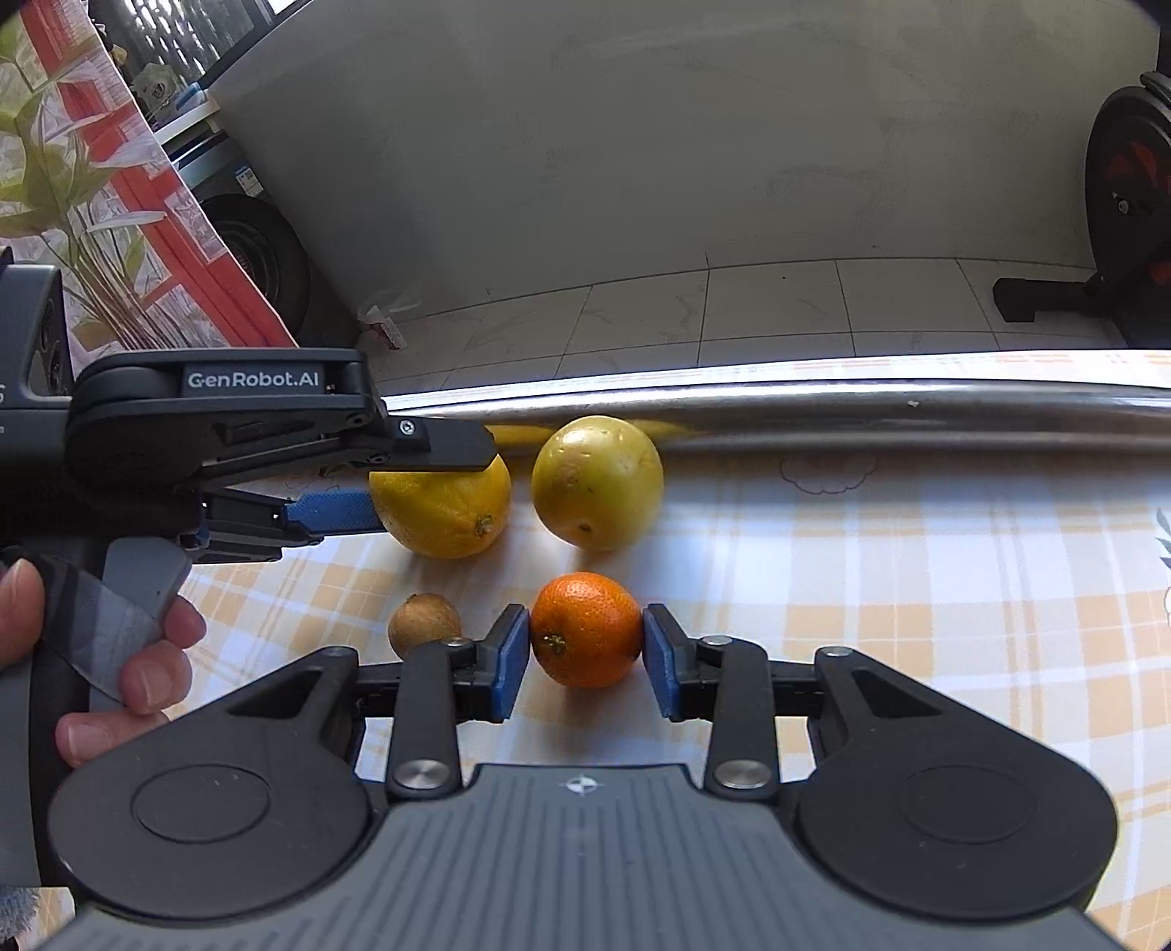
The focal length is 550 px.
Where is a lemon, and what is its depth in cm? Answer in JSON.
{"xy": [443, 512], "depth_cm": 19.0}
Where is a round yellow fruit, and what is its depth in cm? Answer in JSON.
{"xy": [597, 484], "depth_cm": 17.7}
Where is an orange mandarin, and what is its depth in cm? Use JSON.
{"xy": [587, 628], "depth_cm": 12.9}
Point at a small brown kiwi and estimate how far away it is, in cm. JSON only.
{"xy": [423, 625], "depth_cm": 18.0}
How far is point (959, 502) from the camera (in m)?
0.16
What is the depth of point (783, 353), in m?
0.94
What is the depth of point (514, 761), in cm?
16.0
